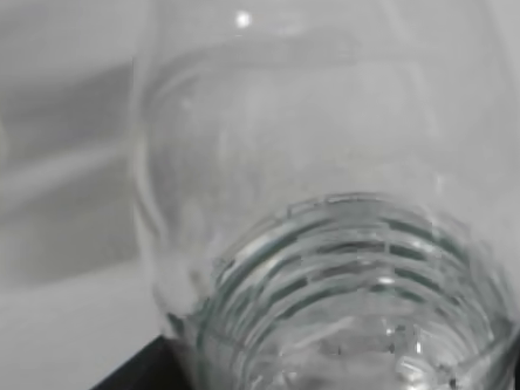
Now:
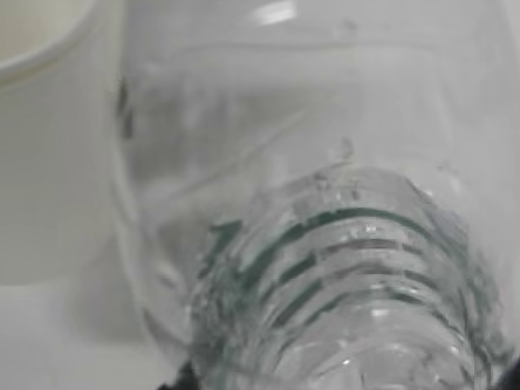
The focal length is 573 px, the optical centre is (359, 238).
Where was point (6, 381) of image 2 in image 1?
out of view
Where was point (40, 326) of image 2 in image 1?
out of view
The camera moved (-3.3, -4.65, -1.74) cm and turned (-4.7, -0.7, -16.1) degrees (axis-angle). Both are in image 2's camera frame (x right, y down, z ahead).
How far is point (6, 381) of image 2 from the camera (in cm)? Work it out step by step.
Match in image 1: out of view, so can't triangulate
Depth ≈ 20.5 cm
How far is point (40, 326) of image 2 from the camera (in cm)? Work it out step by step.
Match in image 1: out of view, so can't triangulate
Depth ≈ 21.9 cm
